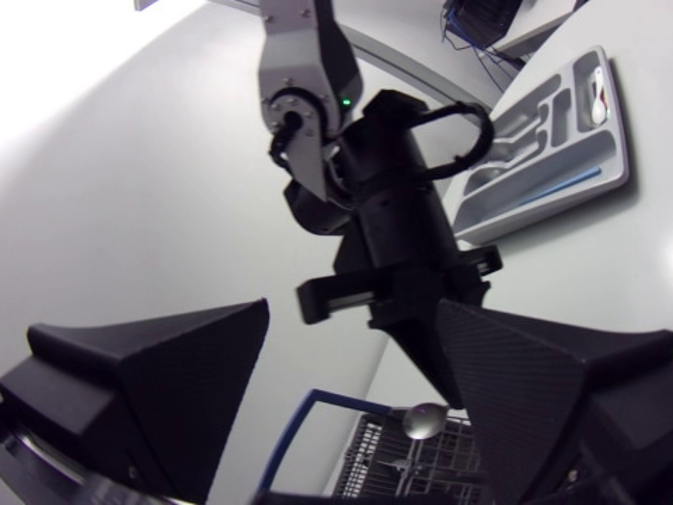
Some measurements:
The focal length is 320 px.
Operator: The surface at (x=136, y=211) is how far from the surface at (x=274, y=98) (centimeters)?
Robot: roughly 70.6cm
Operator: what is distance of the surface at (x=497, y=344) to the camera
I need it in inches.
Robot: The camera is 2.8in from the surface at (x=497, y=344).
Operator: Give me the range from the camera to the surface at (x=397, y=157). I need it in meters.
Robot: The camera is 0.196m from the surface at (x=397, y=157).
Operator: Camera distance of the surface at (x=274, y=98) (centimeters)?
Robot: 18.2cm or so.
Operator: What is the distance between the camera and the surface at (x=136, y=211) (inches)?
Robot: It's roughly 27.6in from the lens.
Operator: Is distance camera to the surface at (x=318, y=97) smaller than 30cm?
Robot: yes
